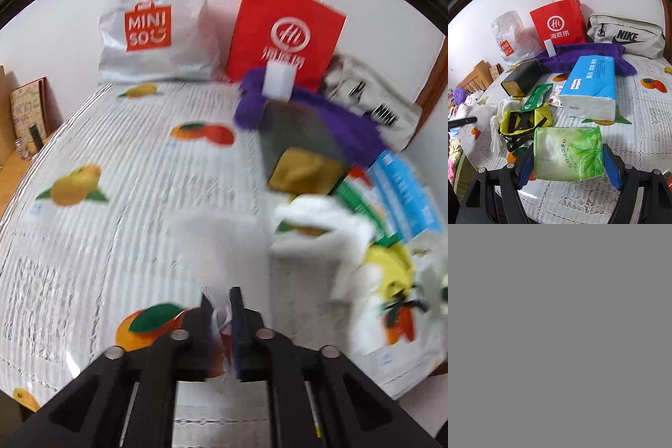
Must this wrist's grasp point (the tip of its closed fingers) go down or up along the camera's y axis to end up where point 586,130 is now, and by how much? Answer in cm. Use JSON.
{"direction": "up", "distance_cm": 2.3}

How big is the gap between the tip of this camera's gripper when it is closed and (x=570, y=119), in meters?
0.07

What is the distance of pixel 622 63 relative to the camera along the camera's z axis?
0.22 metres

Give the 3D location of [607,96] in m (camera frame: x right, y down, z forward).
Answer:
(0.065, -0.022, 0.134)

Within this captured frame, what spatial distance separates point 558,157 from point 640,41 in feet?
1.57

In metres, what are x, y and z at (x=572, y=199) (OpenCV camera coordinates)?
(0.014, 0.115, 0.104)

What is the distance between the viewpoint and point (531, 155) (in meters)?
0.09

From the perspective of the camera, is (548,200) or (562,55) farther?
(562,55)

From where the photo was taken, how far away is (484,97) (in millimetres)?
417

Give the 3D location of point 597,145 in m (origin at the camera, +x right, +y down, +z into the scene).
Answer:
(0.037, 0.034, 0.098)

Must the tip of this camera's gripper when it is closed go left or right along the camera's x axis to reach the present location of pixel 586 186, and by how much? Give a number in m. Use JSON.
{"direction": "right", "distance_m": 0.020}

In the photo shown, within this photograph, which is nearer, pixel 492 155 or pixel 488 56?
pixel 492 155

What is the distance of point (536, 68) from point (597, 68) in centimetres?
20.5

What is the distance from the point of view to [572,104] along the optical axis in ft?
0.55

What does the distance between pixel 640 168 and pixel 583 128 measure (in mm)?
107

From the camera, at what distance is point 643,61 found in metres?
0.26

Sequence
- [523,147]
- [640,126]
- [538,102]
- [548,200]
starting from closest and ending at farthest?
1. [548,200]
2. [640,126]
3. [523,147]
4. [538,102]

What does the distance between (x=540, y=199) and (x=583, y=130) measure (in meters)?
0.12

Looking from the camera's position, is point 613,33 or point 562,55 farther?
point 562,55

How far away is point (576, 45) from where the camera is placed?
0.40m

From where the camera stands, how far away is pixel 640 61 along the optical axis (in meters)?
0.27

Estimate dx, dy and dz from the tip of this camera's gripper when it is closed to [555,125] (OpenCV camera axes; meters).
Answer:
(-0.022, -0.018, 0.069)

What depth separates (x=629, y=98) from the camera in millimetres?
185

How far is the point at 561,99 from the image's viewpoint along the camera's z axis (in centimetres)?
16.8

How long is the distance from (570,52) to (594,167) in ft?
1.54

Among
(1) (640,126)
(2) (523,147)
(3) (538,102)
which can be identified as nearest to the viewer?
(1) (640,126)

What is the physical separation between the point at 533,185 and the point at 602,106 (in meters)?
0.16
